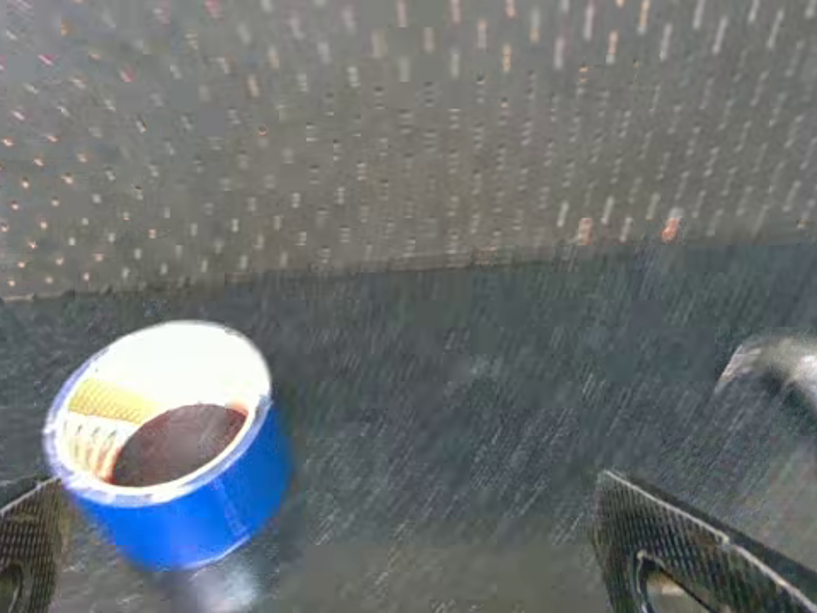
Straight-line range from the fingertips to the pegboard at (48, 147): 317mm.
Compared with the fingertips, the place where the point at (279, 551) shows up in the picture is lower.
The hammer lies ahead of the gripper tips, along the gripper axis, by 196mm.
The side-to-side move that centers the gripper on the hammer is 236mm to the right.
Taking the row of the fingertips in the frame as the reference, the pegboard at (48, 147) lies above it.
